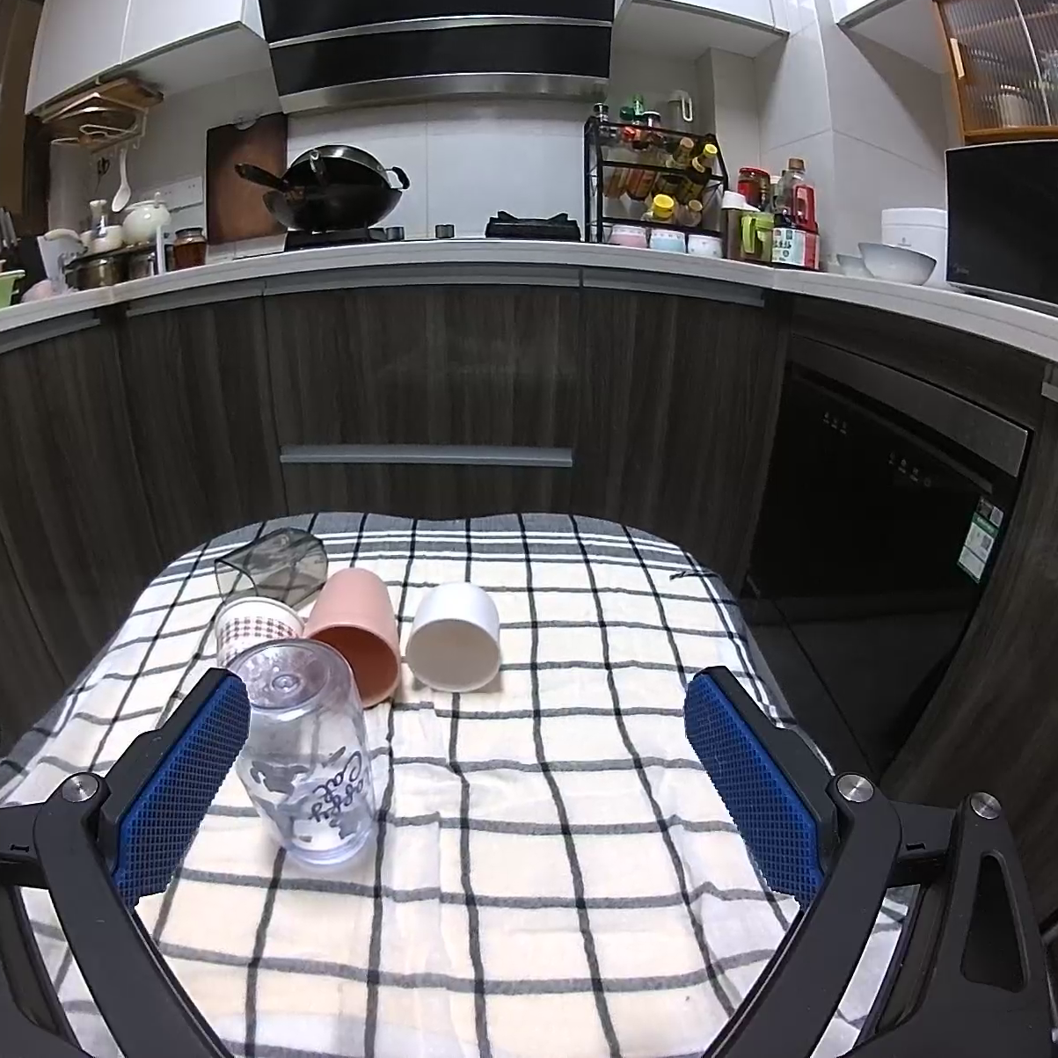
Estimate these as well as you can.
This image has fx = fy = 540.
how wide the white cup at (456, 635) is?
A: 0.043 m
B: 0.093 m
C: 0.137 m
D: 0.064 m
Answer: D: 0.064 m
As seen in the photo, which lies farther from the camera: the small table at (633, 584) or the wok at (325, 196)?
A: the small table
B: the wok
Answer: B: the wok
Tell me how far into the scene the pink cup at (356, 632) sits, measured from the camera.
A: 0.364 m
B: 1.656 m
C: 0.999 m
D: 0.603 m
Answer: A: 0.364 m
What's the range from the camera to the white cup at (456, 635)?
A: 0.373 m
B: 0.734 m
C: 0.190 m
D: 1.444 m
Answer: A: 0.373 m
